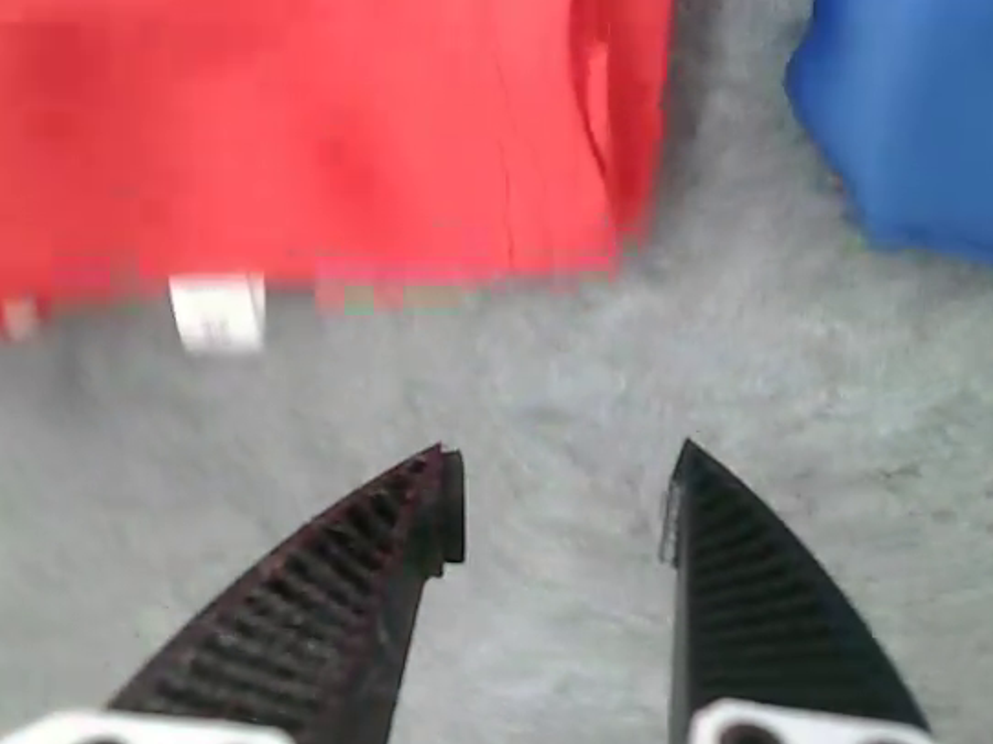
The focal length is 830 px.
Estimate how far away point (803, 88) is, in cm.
12.8
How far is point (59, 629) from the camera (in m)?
0.21
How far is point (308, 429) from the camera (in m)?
0.18
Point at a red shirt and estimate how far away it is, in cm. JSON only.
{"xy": [303, 99], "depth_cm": 14.0}
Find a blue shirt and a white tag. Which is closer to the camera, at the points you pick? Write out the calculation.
Blue shirt: pixel (979, 99), depth ~ 11.1 cm
White tag: pixel (218, 312), depth ~ 16.9 cm
Compare the depths: 11.1 < 16.9
Closer: blue shirt
